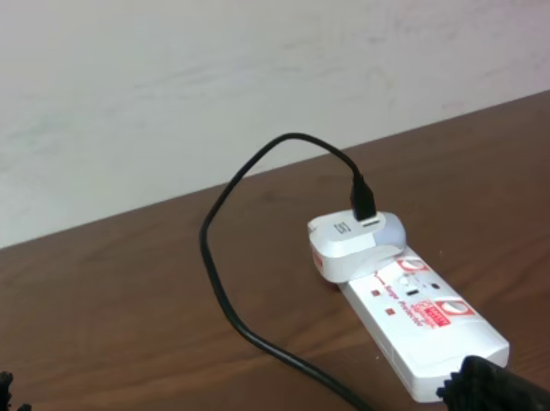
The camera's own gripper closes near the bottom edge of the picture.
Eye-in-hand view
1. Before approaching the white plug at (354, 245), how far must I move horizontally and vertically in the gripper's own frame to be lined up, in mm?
Shift 101 millimeters right and 68 millimeters down.
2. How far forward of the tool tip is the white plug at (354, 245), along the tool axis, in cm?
Approx. 23 centimeters.
